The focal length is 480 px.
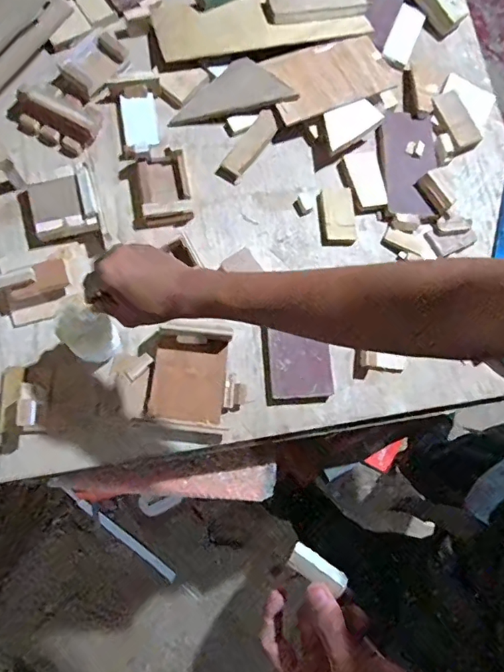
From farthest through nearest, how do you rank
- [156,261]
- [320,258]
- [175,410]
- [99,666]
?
[99,666], [320,258], [175,410], [156,261]

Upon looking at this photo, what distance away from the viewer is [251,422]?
27.74 inches

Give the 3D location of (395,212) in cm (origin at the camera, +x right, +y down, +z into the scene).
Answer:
(23.3, -19.9, 78.2)

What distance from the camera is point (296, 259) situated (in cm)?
76.6

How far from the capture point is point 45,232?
702 millimetres

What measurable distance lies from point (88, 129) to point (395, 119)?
507mm

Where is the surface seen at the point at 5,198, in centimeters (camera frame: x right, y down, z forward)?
(-37.8, -21.0, 73.9)

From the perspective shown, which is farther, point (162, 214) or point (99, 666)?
point (99, 666)

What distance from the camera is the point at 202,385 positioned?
68.4 cm

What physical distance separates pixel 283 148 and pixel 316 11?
10.32 inches

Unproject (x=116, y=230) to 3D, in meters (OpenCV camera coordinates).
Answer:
(-0.209, -0.163, 0.744)

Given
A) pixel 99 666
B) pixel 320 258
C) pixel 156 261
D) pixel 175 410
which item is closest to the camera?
pixel 156 261

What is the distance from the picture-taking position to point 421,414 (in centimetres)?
75.4

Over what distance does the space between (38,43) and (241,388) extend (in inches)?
25.74

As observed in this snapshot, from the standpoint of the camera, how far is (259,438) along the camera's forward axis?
27.89 inches

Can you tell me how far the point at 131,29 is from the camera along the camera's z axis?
839 mm

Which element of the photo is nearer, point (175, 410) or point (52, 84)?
point (175, 410)

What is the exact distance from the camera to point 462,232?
786 millimetres

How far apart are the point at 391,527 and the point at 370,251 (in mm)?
924

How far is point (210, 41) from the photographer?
807 millimetres

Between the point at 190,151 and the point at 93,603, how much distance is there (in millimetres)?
1193

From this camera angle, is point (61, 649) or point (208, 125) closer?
point (208, 125)

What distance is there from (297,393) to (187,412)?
161 mm
